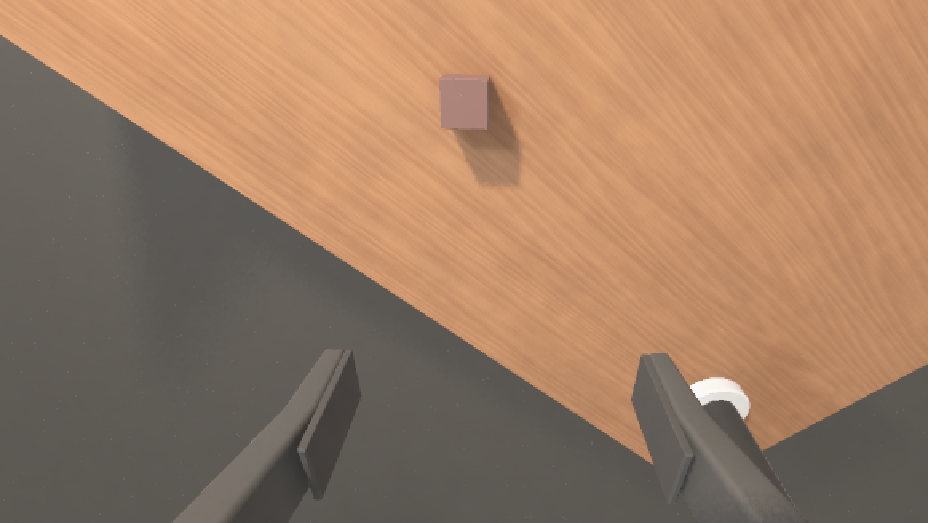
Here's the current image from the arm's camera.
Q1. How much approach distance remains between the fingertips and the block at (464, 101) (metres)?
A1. 0.279 metres

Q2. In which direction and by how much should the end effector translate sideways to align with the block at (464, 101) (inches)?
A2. 1.2 inches to the left

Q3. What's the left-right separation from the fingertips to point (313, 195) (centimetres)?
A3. 19.5 centimetres to the left

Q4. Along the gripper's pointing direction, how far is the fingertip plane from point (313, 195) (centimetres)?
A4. 32.1 centimetres

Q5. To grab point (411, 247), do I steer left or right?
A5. left

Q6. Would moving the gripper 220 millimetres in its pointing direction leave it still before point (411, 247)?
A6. yes

